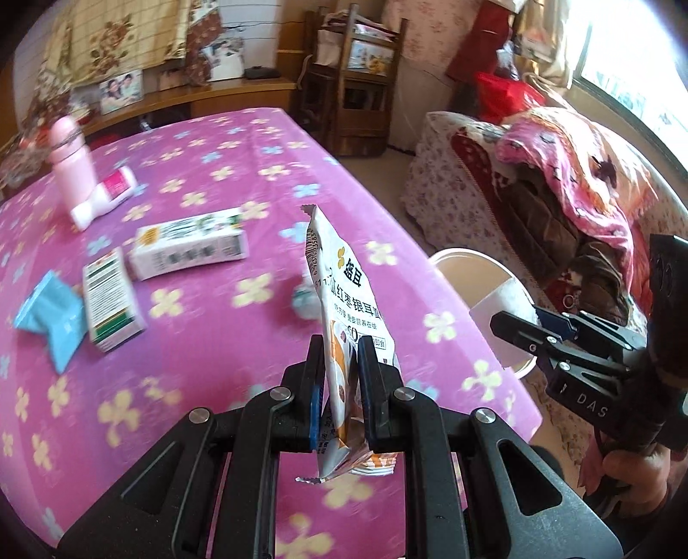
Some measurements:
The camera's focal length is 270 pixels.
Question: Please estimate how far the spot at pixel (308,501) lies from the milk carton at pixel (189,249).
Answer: 23.3 cm

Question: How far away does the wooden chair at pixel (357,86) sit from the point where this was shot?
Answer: 114.2 cm

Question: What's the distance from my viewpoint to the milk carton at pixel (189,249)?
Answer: 21.8 cm

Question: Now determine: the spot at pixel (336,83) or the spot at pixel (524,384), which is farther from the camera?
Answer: the spot at pixel (336,83)

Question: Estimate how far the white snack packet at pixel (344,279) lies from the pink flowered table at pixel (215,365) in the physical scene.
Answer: 14.0 cm

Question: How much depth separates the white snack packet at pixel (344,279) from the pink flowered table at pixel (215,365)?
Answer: 6.8 cm

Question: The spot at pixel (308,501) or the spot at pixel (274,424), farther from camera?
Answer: the spot at pixel (308,501)

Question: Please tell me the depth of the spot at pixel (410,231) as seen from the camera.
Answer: 105.0 cm

